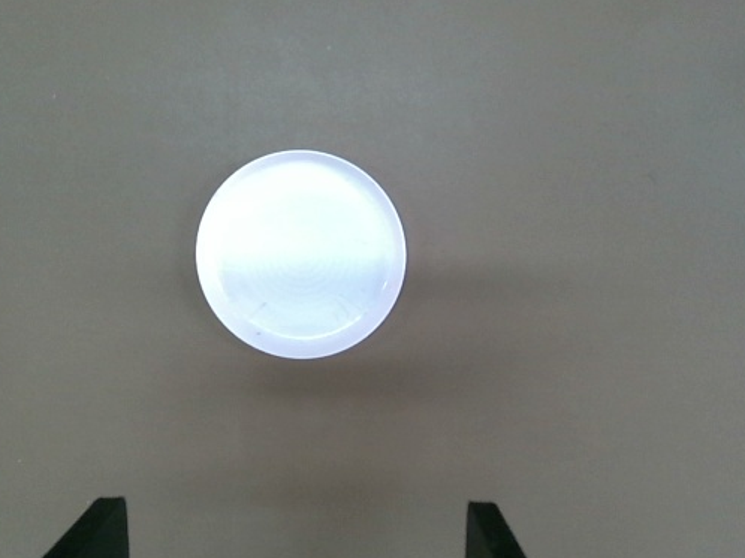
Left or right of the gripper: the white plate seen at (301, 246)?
Left
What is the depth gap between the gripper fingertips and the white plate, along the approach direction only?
About 359 millimeters
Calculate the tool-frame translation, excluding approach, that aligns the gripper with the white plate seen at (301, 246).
Left: 20 millimeters, then up: 70 millimeters
